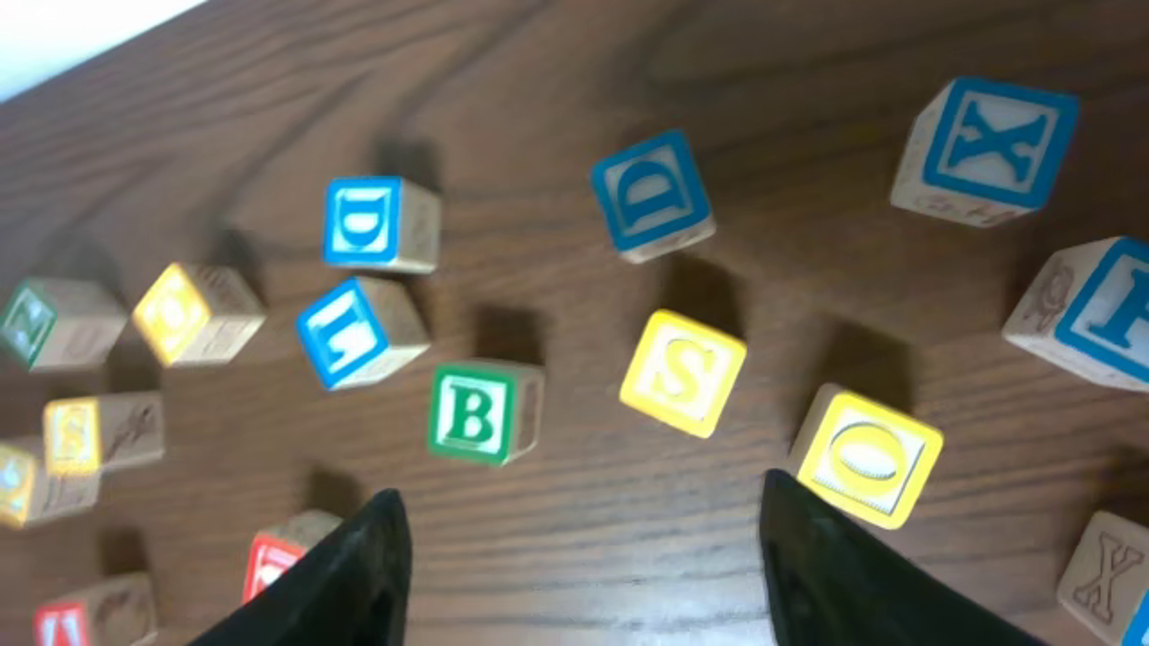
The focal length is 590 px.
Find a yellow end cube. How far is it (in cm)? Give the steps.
Location: (74, 449)
Edge pixels: (70, 398), (74, 473)
Apparent span = sqrt((74 - 70)**2 + (473 - 398)**2) = 75 px
Real span ~ 3.2 cm
Depth = focal length * real span / apparent span = 590 * 3.2 / 75 = 25.2 cm
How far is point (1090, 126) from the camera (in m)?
0.172
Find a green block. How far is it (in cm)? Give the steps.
Location: (485, 392)
Edge pixels: (479, 462), (491, 362)
Apparent span = sqrt((491 - 479)**2 + (462 - 362)**2) = 101 px
Real span ~ 3.3 cm
Depth = focal length * real span / apparent span = 590 * 3.3 / 101 = 19.3 cm
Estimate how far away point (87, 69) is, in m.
0.290
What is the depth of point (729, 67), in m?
0.202
